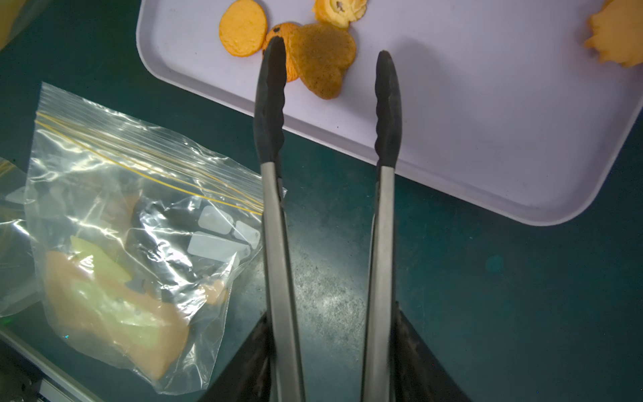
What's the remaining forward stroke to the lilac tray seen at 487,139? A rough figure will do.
0.11 metres or so.
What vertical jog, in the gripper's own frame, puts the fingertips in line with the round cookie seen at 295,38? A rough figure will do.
0.11 metres up.
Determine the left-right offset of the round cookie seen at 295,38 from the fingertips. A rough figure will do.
Probably 0.03 metres left.
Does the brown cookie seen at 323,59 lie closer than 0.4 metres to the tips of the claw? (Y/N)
Y.
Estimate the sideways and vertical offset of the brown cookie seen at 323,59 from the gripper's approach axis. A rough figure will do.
Shift 0.01 metres left and 0.10 metres up.
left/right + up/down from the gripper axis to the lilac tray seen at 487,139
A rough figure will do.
The gripper should go 0.12 metres right and 0.05 metres up.
